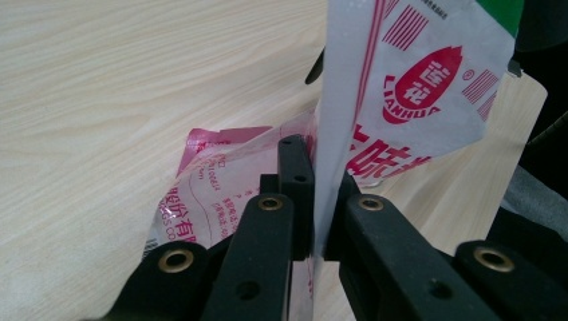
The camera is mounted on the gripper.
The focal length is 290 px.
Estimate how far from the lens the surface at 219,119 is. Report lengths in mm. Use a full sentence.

From the lens, the surface at 219,119 is about 226 millimetres away.

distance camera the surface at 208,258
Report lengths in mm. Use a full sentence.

The distance between the lens and the surface at 208,258 is 61 millimetres.

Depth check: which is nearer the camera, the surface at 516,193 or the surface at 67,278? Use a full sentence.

From the camera's viewpoint, the closer of the surface at 516,193 and the surface at 67,278 is the surface at 67,278.

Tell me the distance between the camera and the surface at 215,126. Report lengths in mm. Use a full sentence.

The z-distance from the camera to the surface at 215,126 is 221 millimetres.

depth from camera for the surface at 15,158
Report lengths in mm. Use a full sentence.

Measured from the camera, the surface at 15,158 is 167 millimetres away.

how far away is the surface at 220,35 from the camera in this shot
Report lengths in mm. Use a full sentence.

From the viewpoint of this photo, the surface at 220,35 is 293 millimetres away.

